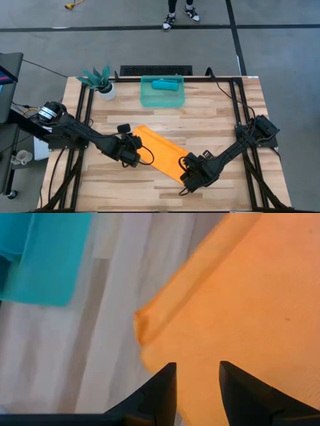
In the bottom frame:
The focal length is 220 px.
TCP correction for the teal basket near x=36, y=259 (meters; use signs: + is left and down)	(0.162, -0.054)
alignment offset from the gripper's centerline to the orange towel near x=274, y=306 (meters; count left and down as positive)	(-0.066, -0.019)
end effector to the teal basket near x=36, y=259 axial (meters)	0.146
the orange towel near x=274, y=306 distance from lens (meters)	0.168
